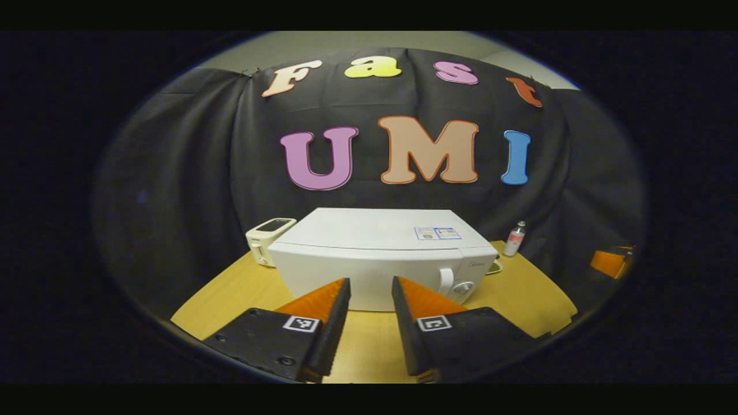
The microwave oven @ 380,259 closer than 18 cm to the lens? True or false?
false
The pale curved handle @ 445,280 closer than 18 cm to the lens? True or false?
false
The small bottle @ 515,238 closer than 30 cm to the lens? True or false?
false
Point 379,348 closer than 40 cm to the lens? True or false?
true
